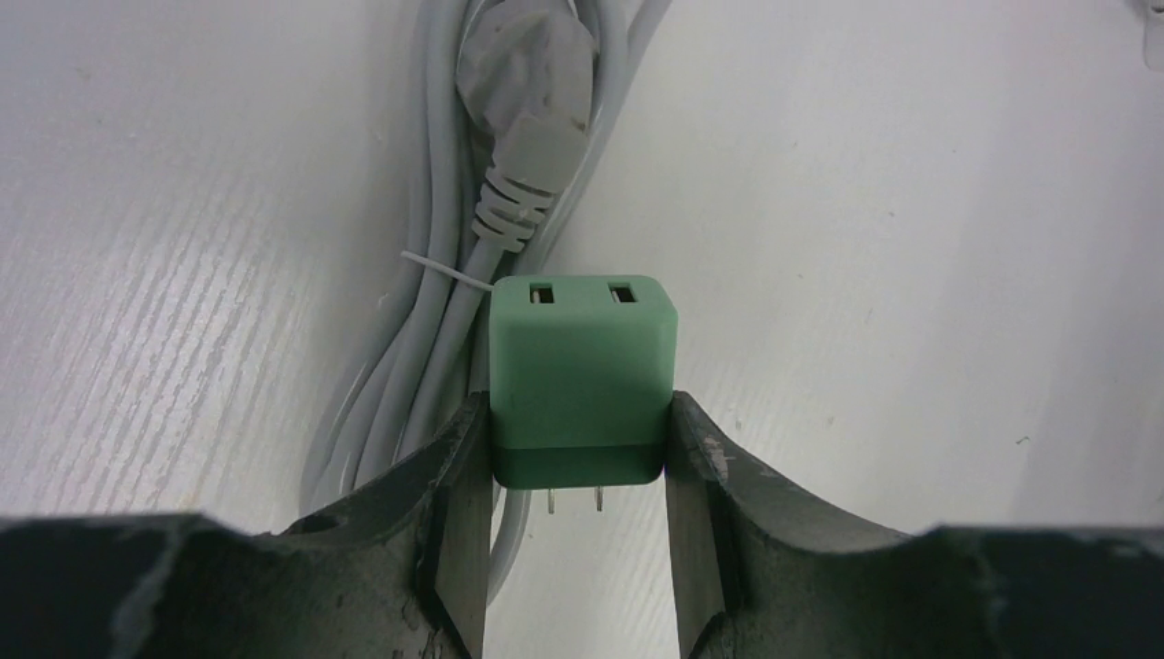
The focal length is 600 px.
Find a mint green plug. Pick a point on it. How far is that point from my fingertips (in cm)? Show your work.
Where the fingertips would meet: pixel (583, 406), depth ≈ 14.9 cm
Mint green plug: pixel (584, 330), depth ≈ 12.2 cm
Forward = object depth − fingertip depth = 12.2 − 14.9 = -2.7 cm
Right of the fingertips ≈ 0.0 cm
Down from the fingertips ≈ -1.9 cm
Distance = √(forward² + right² + down²) = √((-2.7)² + 0.0² + (-1.9)²) = 3.3 cm
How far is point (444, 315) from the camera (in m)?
0.150
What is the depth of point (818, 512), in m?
0.078
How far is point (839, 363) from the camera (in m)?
0.226
